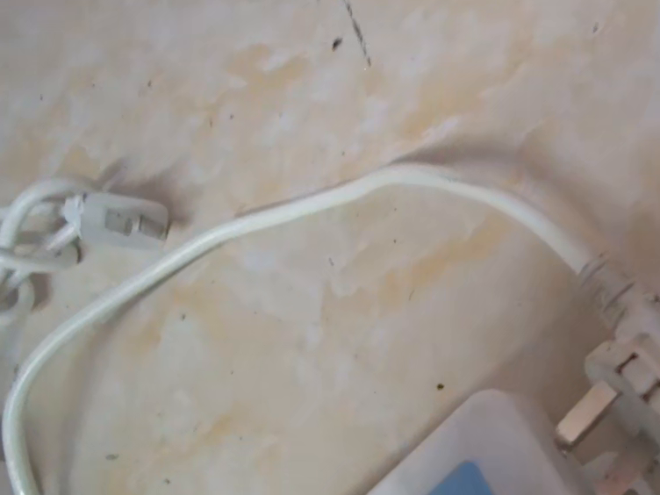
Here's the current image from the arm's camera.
Which sits closer to the camera, point column 609, row 355 or point column 489, row 97, in this frame? -> point column 609, row 355
If you stretched a string from point column 62, row 384 straight to point column 609, row 355, how long would it be? Roughly is fine. -> about 25 centimetres
Please give distance of point column 466, row 319 from point column 230, row 283. Roughly is fine. -> about 11 centimetres
